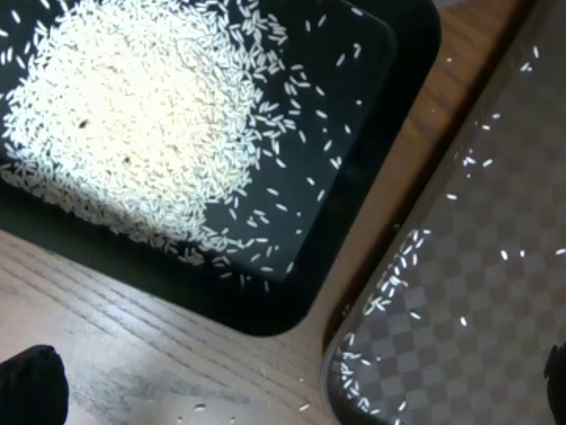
Q1. i need the depth for pixel x=435, y=276
(in centimetres) Digits only.
A1. 29.5

Q2. What's the camera's distance to pixel x=478, y=174, in centimetres? Digits only.
A2. 28.7

Q3. Checking: how far is pixel x=83, y=239 from my camera right now, in centimetres? Digits only.
A3. 27.3

Q4. What's the camera depth reading for pixel x=359, y=39, in centimetres? Digits only.
A4. 27.1

Q5. Find out if pixel x=483, y=74 is farther than 20cm from the camera
(yes/no)
A5. yes

